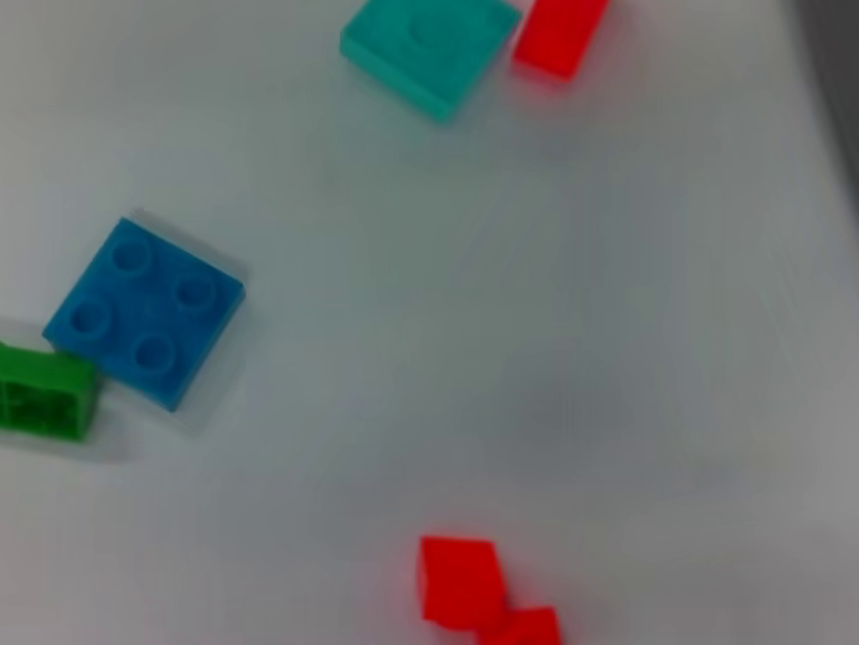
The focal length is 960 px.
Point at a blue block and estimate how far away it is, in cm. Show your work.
Pixel: (147, 310)
Endpoints: (83, 275), (208, 352)
Span in pixels = sqrt((208 - 83)**2 + (352 - 275)**2) = 147 px
True span ~ 3.1 cm
Depth = focal length * true span / span in pixels = 960 * 3.1 / 147 = 20.2 cm
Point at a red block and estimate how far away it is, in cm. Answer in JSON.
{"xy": [562, 21], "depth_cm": 22.6}
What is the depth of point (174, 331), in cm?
20.2
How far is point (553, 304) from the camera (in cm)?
22.1
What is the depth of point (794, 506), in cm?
21.1
